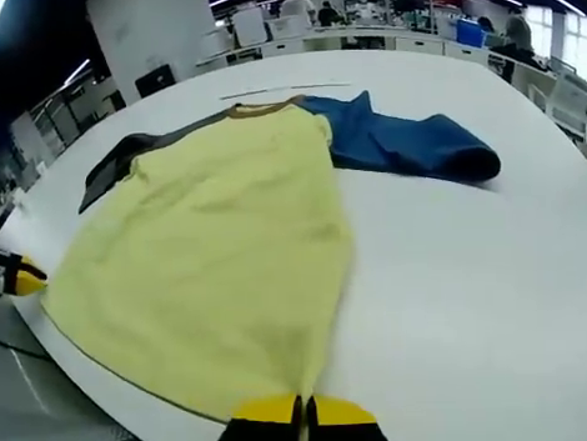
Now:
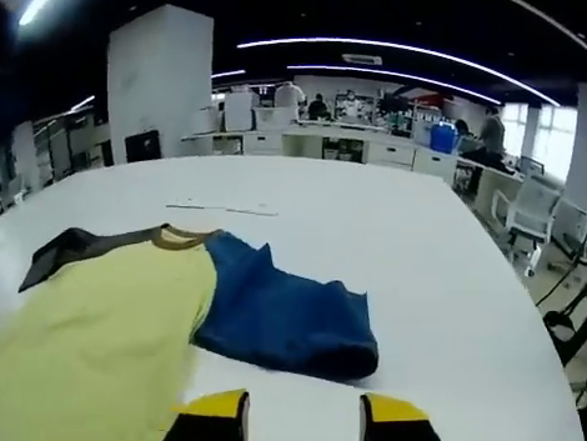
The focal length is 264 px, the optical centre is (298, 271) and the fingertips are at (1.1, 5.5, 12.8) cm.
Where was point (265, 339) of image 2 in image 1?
[400, 153]
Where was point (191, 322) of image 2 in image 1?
[322, 149]
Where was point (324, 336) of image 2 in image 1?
[448, 148]
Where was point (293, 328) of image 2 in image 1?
[420, 145]
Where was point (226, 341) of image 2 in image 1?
[364, 159]
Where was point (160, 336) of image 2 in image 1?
[289, 169]
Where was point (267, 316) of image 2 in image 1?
[391, 140]
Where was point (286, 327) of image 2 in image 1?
[413, 145]
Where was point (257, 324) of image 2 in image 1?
[386, 145]
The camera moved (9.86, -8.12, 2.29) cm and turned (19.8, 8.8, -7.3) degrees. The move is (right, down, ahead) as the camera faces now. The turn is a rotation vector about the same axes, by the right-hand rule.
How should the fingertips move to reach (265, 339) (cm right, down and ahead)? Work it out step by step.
Same point in image 1: (400, 153)
Lens distortion: too large to triangulate
Depth by eye ≈ 23.3 cm
Right of the camera ≈ -3.0 cm
Down from the camera ≈ 6.2 cm
Offset = (right, down, depth) - fingertips = (-3.0, 6.2, 23.3) - (1.1, 5.5, 12.8) = (-4.1, 0.7, 10.5) cm
Would closing now pinch that exact spot? no
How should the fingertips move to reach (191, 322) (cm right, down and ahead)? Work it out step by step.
Same point in image 1: (322, 149)
Lens distortion: too large to triangulate
Depth by eye ≈ 24.1 cm
Right of the camera ≈ -10.5 cm
Down from the camera ≈ 5.1 cm
Offset = (right, down, depth) - fingertips = (-10.5, 5.1, 24.1) - (1.1, 5.5, 12.8) = (-11.6, -0.4, 11.3) cm
Would closing now pinch that exact spot? no
